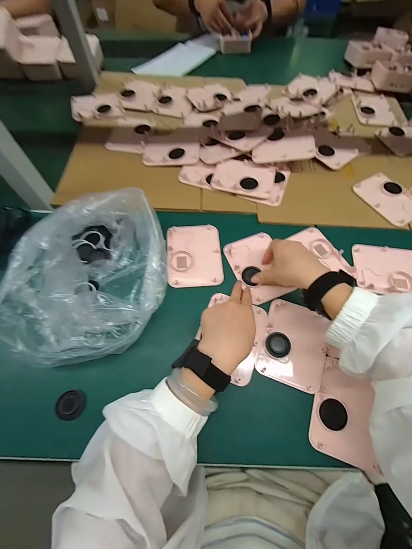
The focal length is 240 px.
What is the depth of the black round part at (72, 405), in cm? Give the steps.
Edges: (54, 405), (86, 405)
Physical size ≈ 4.4 cm
Size in the image = 86 - 54 = 32 px
Distance = focal length × physical size / size in the image = 240 × 4.4 / 32 = 33.0 cm
